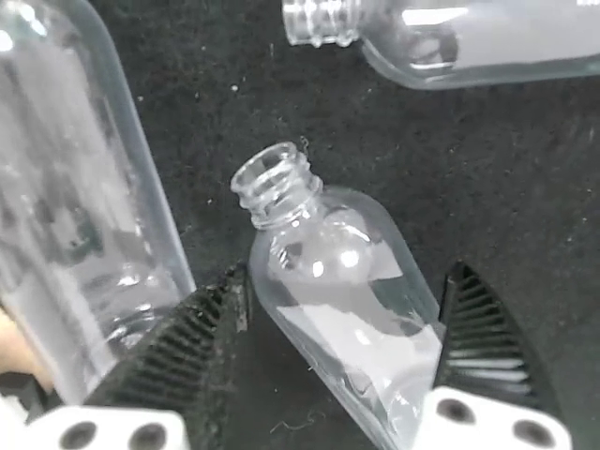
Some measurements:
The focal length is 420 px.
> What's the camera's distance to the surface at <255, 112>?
~12.2 cm.
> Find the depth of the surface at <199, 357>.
~9.6 cm.
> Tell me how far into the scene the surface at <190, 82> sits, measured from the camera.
~11.5 cm.
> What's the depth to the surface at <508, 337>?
~9.3 cm.
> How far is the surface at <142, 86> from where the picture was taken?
~11.4 cm.
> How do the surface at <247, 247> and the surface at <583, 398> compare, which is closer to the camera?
The surface at <247, 247>.
